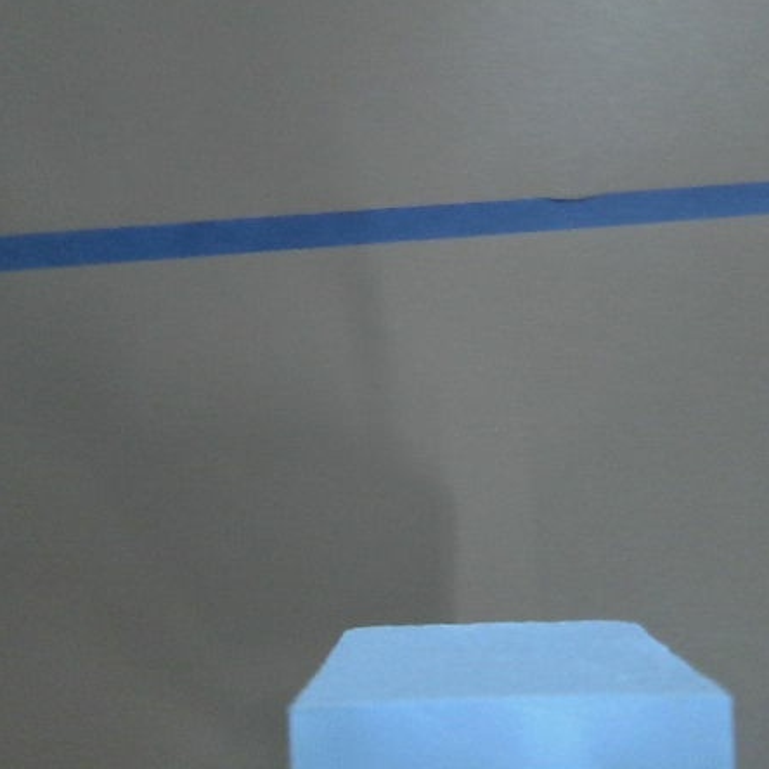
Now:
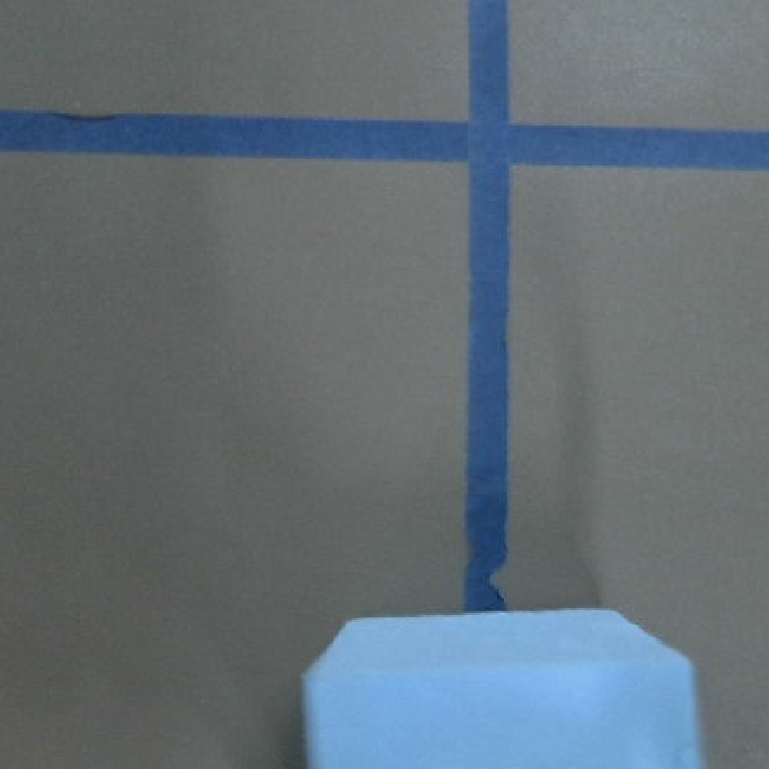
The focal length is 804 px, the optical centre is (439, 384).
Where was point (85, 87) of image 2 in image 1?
[565, 174]
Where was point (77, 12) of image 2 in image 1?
[549, 113]
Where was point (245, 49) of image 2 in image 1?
[684, 131]
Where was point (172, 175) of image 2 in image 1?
[643, 240]
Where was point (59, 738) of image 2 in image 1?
hidden
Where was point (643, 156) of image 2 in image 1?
out of view
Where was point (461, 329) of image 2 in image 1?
out of view
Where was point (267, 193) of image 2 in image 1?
[717, 247]
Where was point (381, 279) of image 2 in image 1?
out of view
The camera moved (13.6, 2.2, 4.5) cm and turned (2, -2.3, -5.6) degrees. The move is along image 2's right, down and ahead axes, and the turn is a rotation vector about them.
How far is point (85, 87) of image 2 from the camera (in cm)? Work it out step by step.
In image 1: (565, 174)
Lens distortion: small
Without the rotation = (565, 174) rotated by (-2, 2.3, 5.6) degrees = (616, 217)
Shift in x = 616 - 85 = 531 px
Pixels from centre = 616 - 439 = 177 px
Depth = (focal length * move right - pixels from centre * move ahead) / shift = (804 * 13.6 - 177 * 4.5) / 531 = (10934.4 - 796.5) / 531 = 10137.9 / 531 = 19.1 cm
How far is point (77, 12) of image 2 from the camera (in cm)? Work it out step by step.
In image 1: (549, 113)
Lens distortion: small
Without the rotation = (549, 113) rotated by (-2, 2.3, 5.6) degrees = (605, 156)
Shift in x = 605 - 77 = 528 px
Pixels from centre = 605 - 439 = 166 px
Depth = (focal length * move right - pixels from centre * move ahead) / shift = (804 * 13.6 - 166 * 4.5) / 528 = (10934.4 - 747) / 528 = 10187.4 / 528 = 19.3 cm
